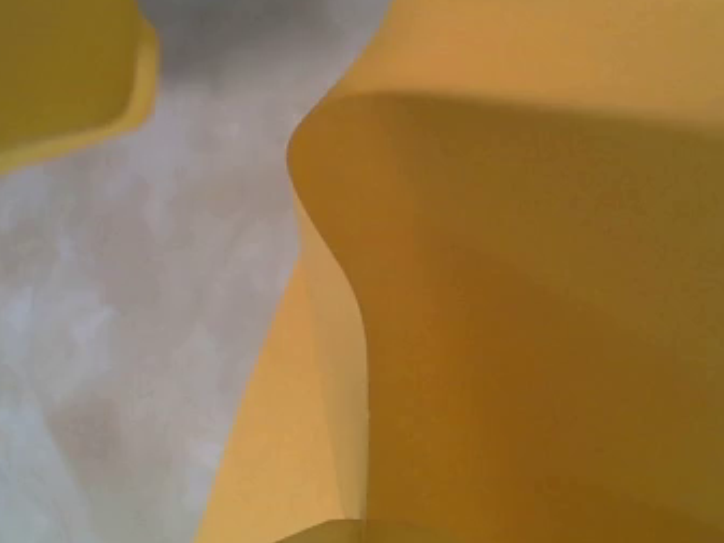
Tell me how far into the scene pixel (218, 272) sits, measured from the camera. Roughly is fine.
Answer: Somewhere near 16 centimetres.
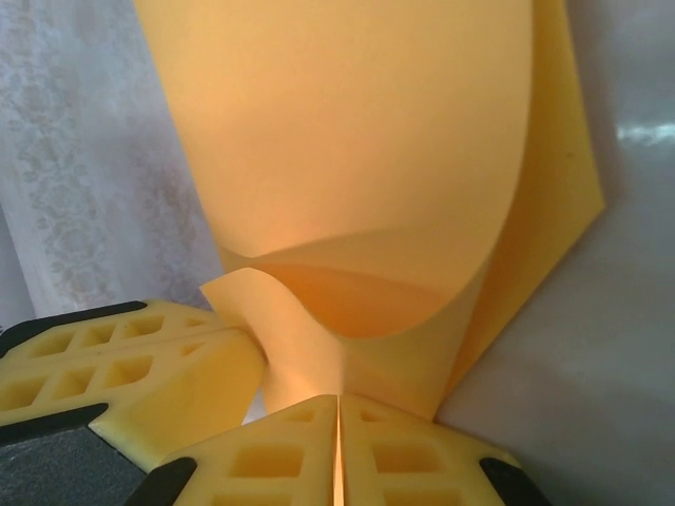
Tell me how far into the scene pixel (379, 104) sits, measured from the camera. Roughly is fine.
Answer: Somewhere near 6 centimetres.
